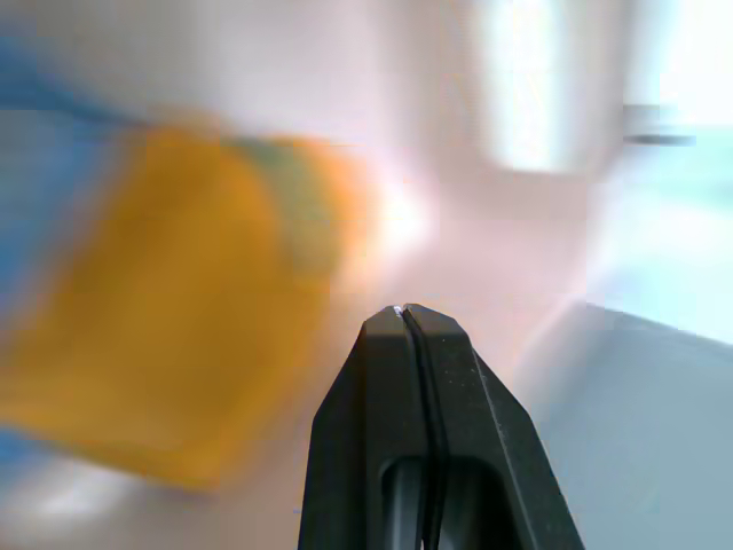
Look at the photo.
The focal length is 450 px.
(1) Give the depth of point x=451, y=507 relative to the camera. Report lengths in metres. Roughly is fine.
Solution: 0.06 metres.
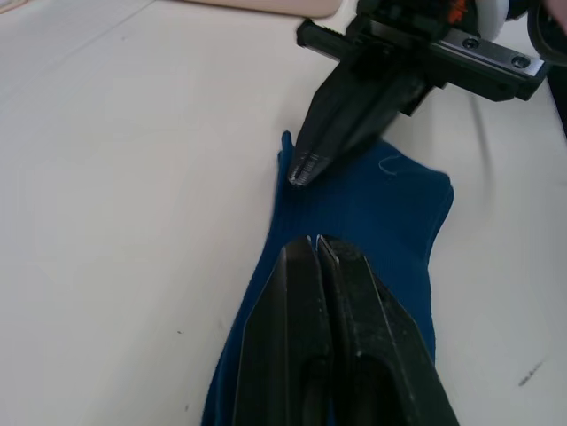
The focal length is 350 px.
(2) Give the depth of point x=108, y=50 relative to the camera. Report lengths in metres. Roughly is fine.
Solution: 0.31 metres.
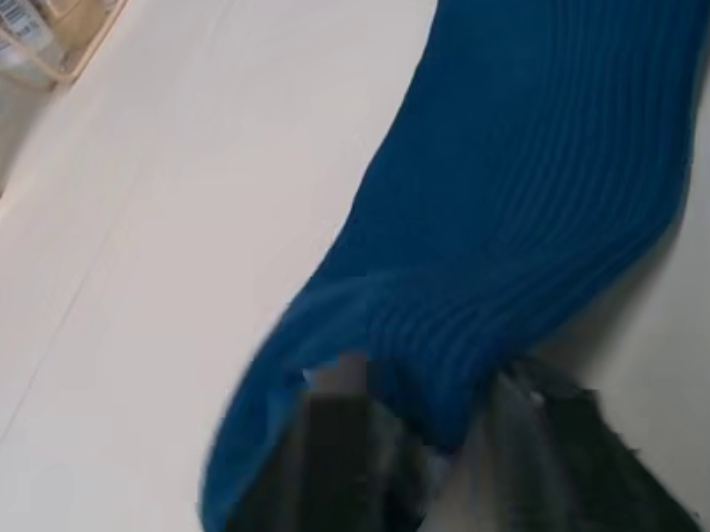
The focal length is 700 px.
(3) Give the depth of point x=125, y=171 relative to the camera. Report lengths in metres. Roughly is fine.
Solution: 0.27 metres.
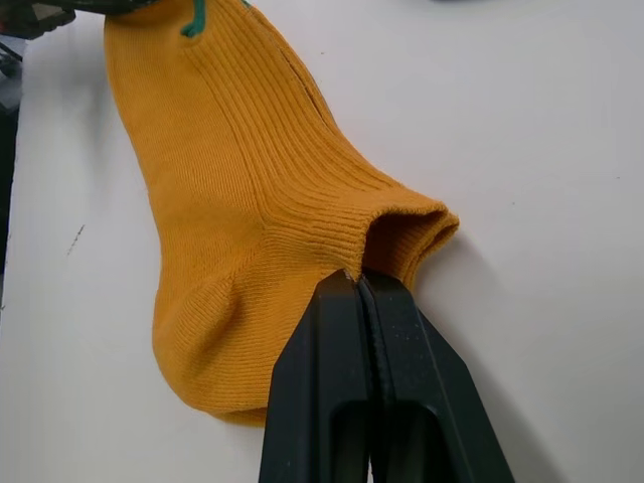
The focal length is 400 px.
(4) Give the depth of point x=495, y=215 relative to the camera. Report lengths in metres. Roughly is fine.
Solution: 0.12 metres.
